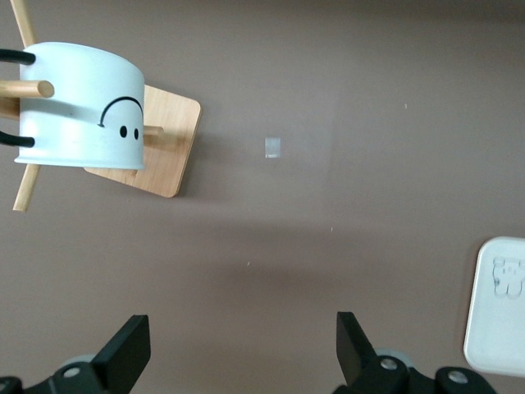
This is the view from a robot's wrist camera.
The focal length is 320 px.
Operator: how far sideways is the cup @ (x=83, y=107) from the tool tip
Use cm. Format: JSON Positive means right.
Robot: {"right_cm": -12.0}
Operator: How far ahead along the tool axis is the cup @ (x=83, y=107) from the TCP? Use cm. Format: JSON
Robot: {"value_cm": 7.2}
